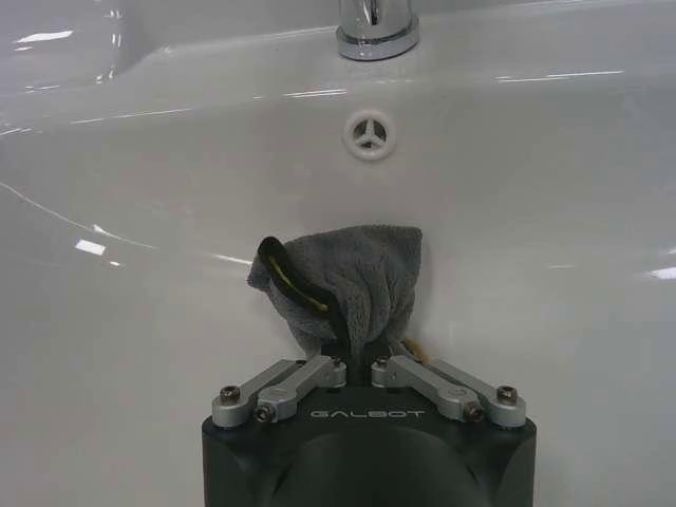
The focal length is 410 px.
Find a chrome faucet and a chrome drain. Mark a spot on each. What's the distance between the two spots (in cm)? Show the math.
Chrome faucet: at (378, 29), depth: about 22.7 cm
Chrome drain: at (370, 129), depth: about 22.2 cm
Difference across the image: about 5.8 cm
Depth difference = 22.7 - 22.2 = 0.5 cm
Total distance = sqrt(difference across the image^2 + depth difference^2) = sqrt(5.8^2 + 0.5^2) = 5.8 cm
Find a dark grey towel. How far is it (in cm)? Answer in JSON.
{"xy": [367, 264], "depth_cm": 19.3}
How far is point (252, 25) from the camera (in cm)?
27.9
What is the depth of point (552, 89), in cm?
19.6
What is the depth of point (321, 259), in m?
0.196
